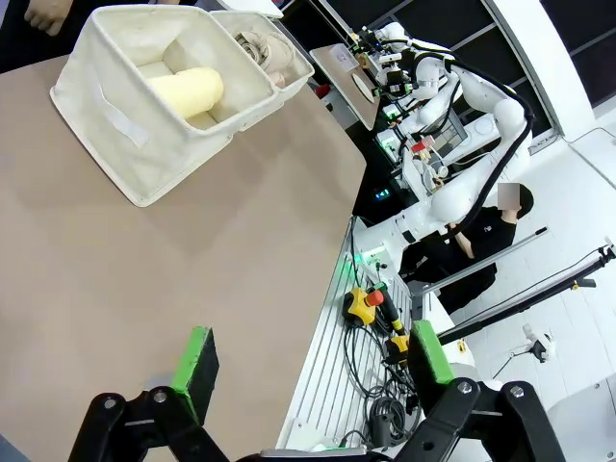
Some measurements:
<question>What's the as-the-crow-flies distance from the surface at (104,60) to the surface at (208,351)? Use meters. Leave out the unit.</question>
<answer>0.346</answer>
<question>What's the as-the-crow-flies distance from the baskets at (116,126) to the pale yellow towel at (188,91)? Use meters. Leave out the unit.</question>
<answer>0.153</answer>
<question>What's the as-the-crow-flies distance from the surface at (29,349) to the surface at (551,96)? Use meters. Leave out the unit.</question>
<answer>4.939</answer>
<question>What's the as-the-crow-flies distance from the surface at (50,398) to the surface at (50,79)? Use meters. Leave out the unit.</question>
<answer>0.392</answer>
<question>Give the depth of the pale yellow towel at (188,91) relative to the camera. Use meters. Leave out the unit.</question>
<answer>0.456</answer>
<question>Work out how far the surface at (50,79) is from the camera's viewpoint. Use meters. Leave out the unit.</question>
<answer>0.344</answer>
